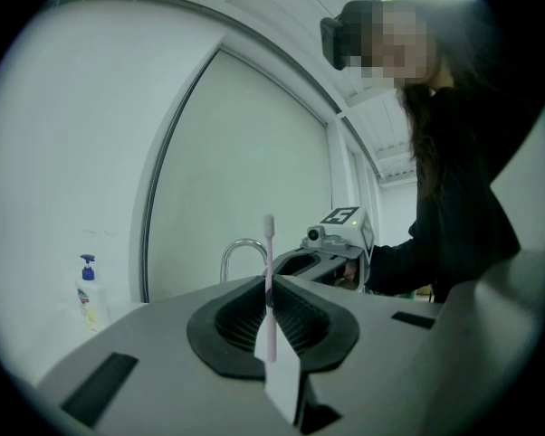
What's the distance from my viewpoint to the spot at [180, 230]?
49.9 cm
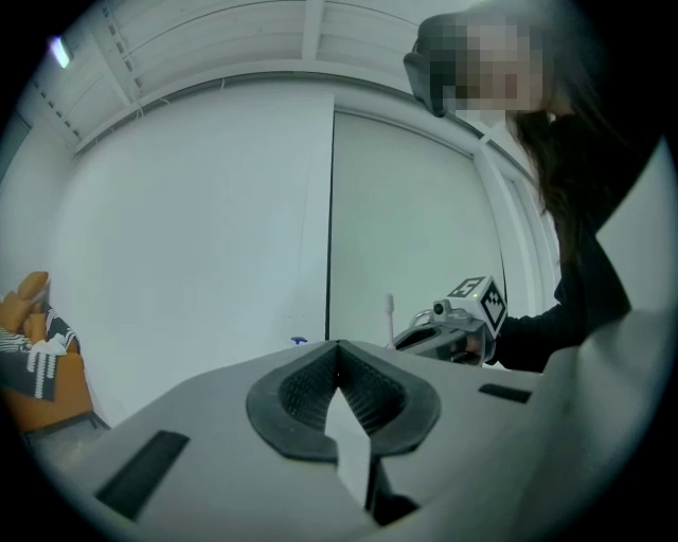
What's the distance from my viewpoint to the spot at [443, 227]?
92.8 cm
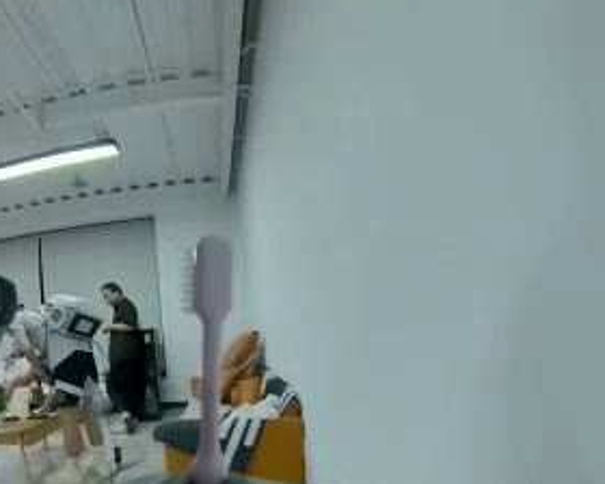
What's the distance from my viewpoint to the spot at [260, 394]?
217.2 cm
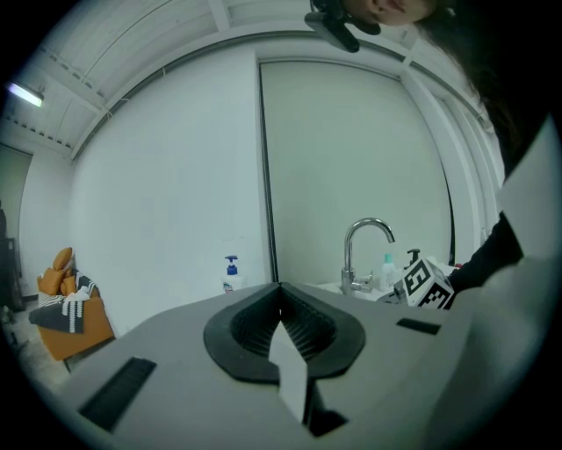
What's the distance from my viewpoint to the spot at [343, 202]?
63.3 cm
